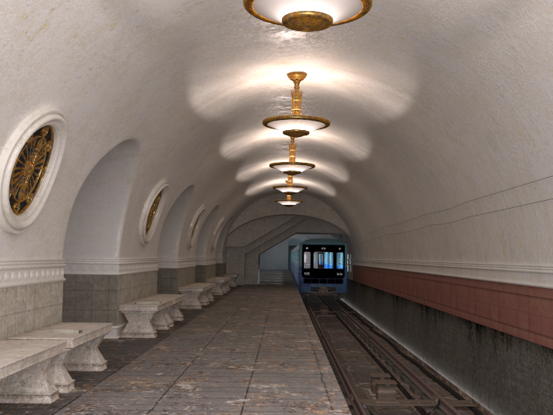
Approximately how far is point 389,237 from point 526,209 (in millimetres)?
10963

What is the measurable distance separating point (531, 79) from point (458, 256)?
572 centimetres

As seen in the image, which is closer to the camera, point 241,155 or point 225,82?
point 225,82

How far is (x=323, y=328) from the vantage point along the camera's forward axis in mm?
22631

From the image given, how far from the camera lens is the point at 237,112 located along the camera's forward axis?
12110 mm

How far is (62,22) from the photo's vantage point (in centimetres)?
557

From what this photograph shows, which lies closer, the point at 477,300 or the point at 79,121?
the point at 79,121

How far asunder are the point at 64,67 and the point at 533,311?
5.97 metres

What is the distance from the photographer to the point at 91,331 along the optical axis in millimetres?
7092

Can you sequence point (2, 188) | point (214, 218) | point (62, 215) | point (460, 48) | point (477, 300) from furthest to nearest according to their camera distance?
point (214, 218), point (477, 300), point (62, 215), point (460, 48), point (2, 188)

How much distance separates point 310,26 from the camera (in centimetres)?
531

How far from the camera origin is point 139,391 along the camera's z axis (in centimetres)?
658

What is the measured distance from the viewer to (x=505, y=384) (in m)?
9.63

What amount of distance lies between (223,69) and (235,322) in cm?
577

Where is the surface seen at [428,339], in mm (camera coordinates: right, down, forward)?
(3260, 2833, 14723)

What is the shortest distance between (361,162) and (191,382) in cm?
1005

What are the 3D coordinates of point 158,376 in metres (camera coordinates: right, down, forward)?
(-1.25, 1.80, 7.39)

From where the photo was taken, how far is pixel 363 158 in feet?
51.4

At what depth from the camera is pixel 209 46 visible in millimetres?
8204

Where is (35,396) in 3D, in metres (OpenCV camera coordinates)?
(-2.07, 1.63, 6.01)

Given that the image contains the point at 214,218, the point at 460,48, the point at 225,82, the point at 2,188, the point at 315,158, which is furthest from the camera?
the point at 214,218

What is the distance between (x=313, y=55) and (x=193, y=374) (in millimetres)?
4496

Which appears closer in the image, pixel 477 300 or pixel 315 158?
pixel 477 300
